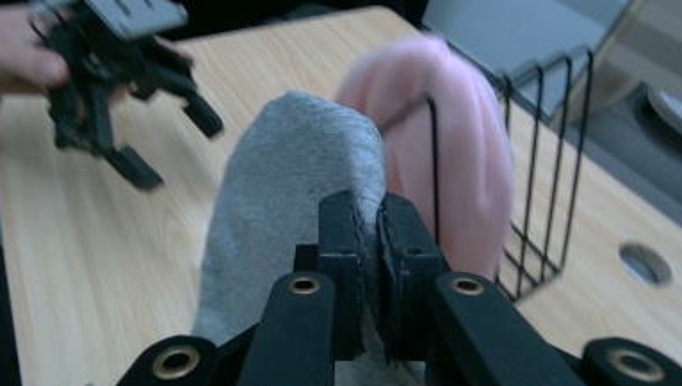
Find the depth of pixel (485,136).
0.207 m

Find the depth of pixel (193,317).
0.294 m

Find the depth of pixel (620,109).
1.675 m

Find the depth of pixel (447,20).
1.674 m

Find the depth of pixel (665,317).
0.352 m

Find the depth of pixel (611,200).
0.445 m

